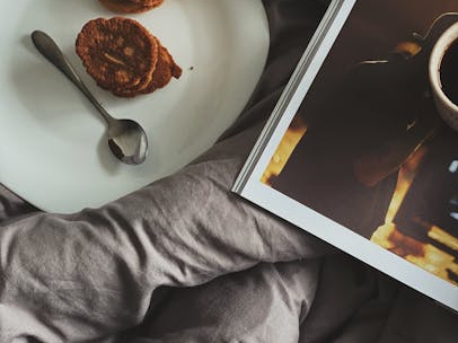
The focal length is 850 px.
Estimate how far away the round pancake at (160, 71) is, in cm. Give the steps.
Opposite edges: (122, 95), (178, 64)
True span ≈ 5.8 cm
Span in pixels = √((178 - 122)² + (95 - 64)²) = 64 px
Distance = focal length · true span / span in pixels = 850 · 5.8 / 64 = 77.0 cm
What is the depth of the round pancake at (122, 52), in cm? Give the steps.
Opposite edges: (76, 52), (158, 52)
True span ≈ 7.4 cm
Span in pixels = 158 - 76 = 82 px
Distance = focal length · true span / span in pixels = 850 · 7.4 / 82 = 76.7 cm
